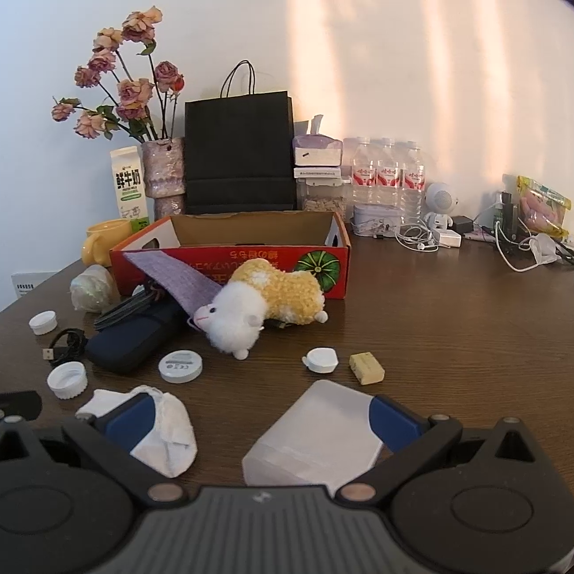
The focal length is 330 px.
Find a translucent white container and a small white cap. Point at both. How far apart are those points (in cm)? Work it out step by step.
Translucent white container: pixel (315, 441), depth ≈ 18.0 cm
Small white cap: pixel (321, 360), depth ≈ 29.5 cm
Offset in the image plane ≈ 4.1 cm
Depth offset = 29.5 − 18.0 = 11.5 cm
Straight-line distance = √(offset in the image plane² + depth offset²) = √(4.1² + 11.5²) = 12.2 cm
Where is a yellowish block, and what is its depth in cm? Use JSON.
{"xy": [366, 368], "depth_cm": 28.0}
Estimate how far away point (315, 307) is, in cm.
34.1
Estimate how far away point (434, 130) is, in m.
0.650
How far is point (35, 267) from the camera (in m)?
1.109
